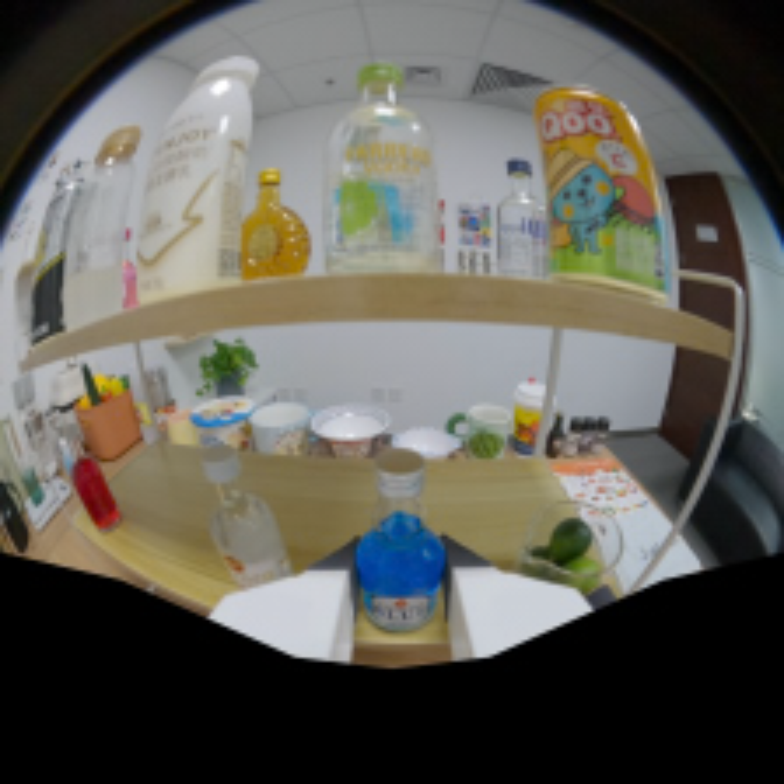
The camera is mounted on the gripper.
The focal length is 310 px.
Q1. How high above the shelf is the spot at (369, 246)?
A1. Approx. 179 mm

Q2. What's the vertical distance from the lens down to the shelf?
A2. Approx. 167 mm

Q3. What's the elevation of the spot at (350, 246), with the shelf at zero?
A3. Approx. 179 mm

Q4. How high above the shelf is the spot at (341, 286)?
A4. Approx. 167 mm

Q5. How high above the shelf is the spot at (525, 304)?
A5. Approx. 164 mm

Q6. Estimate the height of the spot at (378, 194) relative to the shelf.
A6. Approx. 195 mm

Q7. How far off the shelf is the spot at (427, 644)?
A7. Approx. 0 mm

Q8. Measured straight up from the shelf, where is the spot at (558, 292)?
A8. Approx. 168 mm

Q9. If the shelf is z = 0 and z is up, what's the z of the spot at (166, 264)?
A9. Approx. 185 mm

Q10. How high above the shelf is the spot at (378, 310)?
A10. Approx. 162 mm

